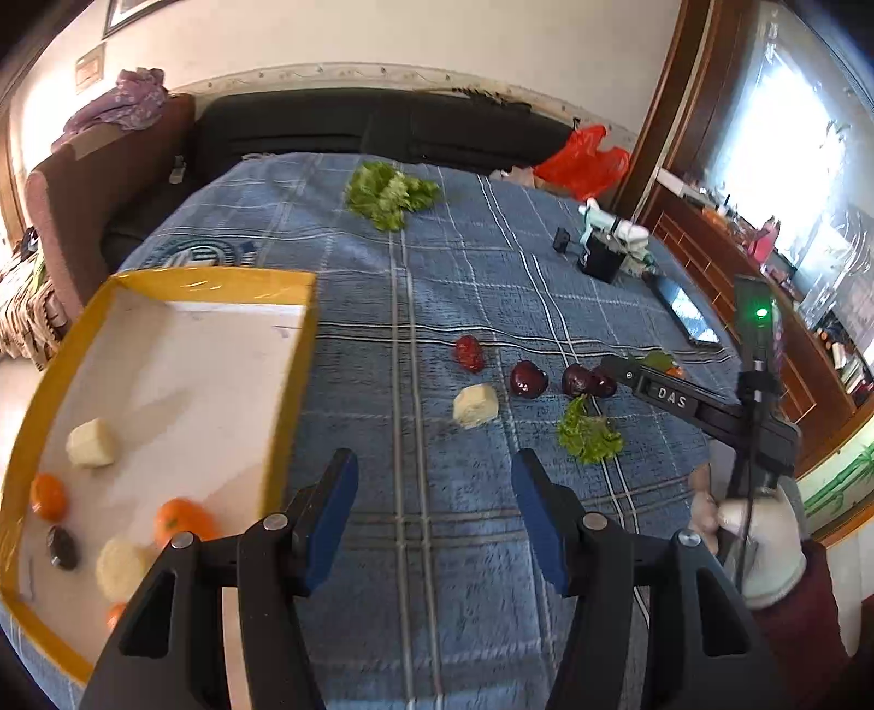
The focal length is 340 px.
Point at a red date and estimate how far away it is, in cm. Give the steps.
Pixel: (469, 354)
Edges: (460, 336), (477, 372)
Span in the image = sqrt((477 - 460)^2 + (372 - 336)^2) = 40 px
True span ≈ 3.2 cm
Distance from the camera = focal length * true span / span in the image = 340 * 3.2 / 40 = 27.2 cm
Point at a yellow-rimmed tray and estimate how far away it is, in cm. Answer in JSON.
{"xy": [303, 349], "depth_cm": 21.7}
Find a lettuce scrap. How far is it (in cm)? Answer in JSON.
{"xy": [589, 431], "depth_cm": 23.9}
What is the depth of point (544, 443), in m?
0.235
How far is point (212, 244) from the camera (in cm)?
31.1
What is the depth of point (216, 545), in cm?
6.2
